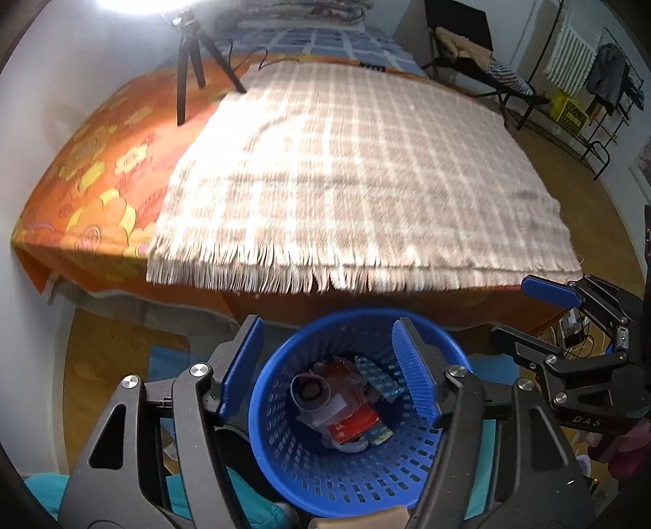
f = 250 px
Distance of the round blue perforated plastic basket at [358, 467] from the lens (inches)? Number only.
11.2
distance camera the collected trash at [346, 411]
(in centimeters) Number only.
34.1
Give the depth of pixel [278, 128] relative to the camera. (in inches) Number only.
12.1
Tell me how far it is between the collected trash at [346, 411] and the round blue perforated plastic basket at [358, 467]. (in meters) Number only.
0.102
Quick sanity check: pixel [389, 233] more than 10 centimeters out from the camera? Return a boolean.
true
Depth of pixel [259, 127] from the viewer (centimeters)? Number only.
30.4
